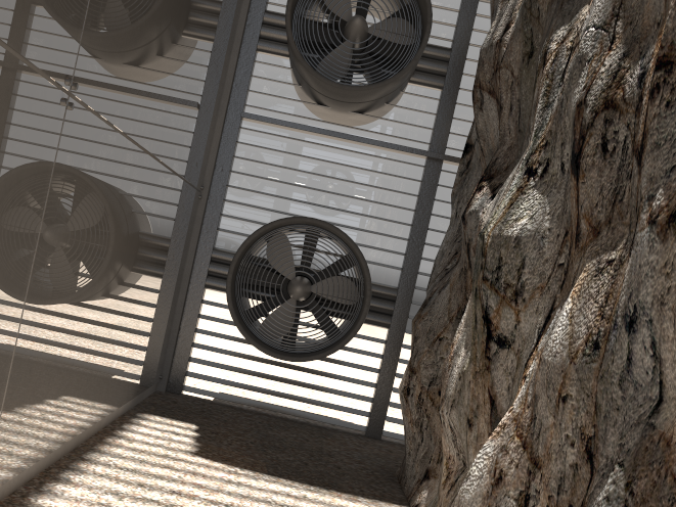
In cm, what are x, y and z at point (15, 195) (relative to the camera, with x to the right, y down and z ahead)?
(-167, -30, 460)

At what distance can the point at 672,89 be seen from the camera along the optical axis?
3692 millimetres

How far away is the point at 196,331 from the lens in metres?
11.2

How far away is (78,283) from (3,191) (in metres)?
1.87

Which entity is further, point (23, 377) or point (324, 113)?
point (324, 113)

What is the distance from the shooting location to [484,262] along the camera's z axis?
19.4 ft

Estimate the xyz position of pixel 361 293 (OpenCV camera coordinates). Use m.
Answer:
(0.26, 0.46, 10.35)

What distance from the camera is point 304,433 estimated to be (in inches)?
412

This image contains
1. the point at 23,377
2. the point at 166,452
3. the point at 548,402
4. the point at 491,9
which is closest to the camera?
the point at 548,402

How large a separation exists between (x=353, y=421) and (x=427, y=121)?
3.89 meters

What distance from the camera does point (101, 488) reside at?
6.33 metres

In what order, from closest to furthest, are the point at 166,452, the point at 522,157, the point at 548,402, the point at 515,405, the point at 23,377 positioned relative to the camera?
1. the point at 548,402
2. the point at 515,405
3. the point at 23,377
4. the point at 522,157
5. the point at 166,452

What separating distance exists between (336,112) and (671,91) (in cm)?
800

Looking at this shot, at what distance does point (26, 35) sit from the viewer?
4296 millimetres

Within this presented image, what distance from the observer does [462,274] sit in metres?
8.20

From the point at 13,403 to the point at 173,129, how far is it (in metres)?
3.83

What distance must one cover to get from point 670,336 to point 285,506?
4.38 m

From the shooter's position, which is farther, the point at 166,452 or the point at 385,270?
the point at 385,270

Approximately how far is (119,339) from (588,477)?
508 centimetres

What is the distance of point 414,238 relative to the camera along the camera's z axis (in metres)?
11.4

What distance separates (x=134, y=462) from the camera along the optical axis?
7.28 m

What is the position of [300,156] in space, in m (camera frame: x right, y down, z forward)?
(-0.48, -1.22, 11.49)

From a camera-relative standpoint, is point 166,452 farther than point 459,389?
Yes
